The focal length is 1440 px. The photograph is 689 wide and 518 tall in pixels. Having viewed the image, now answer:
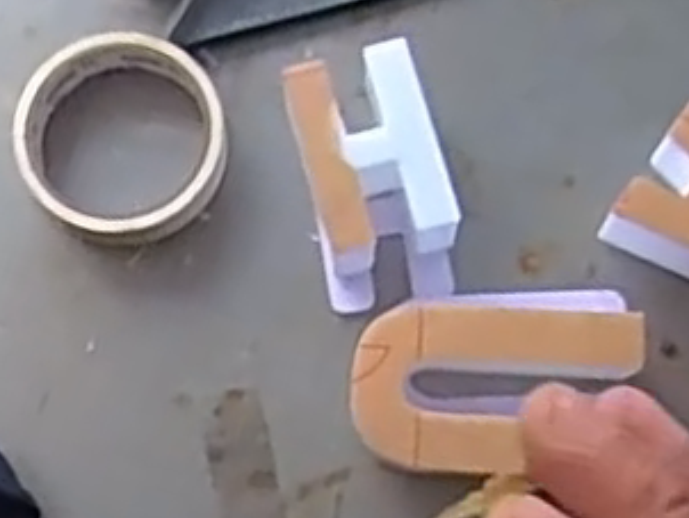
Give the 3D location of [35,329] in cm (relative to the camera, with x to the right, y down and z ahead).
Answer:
(-13.4, 3.1, 62.1)

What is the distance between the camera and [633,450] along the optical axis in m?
0.215

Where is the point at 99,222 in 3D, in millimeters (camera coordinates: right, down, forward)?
(-106, -16, 615)

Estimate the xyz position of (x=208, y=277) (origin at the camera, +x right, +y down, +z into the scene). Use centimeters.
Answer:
(-5.9, 0.8, 62.7)

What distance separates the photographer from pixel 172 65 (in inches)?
24.99

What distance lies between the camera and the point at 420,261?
62.2 cm

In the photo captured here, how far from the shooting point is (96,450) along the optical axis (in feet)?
1.992

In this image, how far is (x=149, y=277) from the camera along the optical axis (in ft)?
2.057

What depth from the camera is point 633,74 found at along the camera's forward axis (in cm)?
65.0

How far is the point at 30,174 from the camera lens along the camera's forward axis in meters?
0.618

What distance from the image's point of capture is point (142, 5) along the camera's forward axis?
0.654 metres

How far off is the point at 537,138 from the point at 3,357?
253 millimetres

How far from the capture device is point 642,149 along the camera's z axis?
638mm

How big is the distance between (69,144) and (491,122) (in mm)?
189
